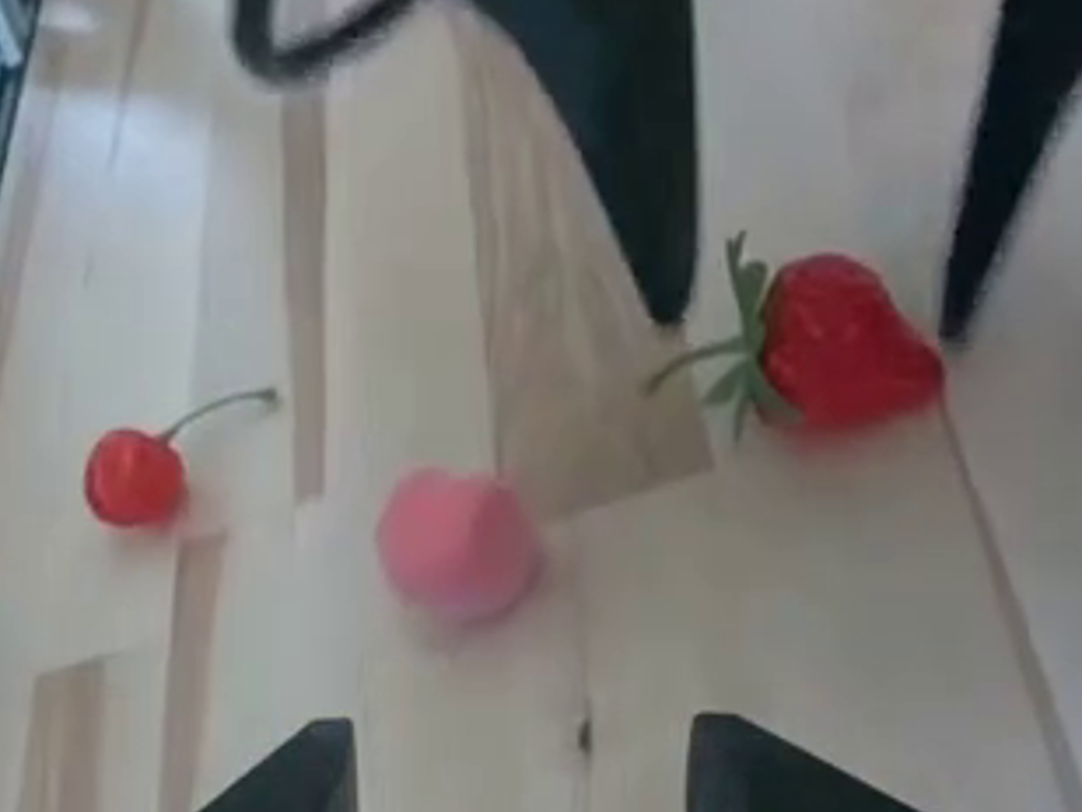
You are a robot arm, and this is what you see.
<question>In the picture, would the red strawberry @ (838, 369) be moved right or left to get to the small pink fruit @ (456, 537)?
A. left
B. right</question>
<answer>A</answer>
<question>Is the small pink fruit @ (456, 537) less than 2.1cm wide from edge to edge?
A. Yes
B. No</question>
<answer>B</answer>
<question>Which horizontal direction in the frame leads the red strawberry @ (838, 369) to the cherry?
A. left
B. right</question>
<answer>A</answer>
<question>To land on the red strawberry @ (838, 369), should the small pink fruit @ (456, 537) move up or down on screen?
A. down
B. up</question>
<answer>B</answer>
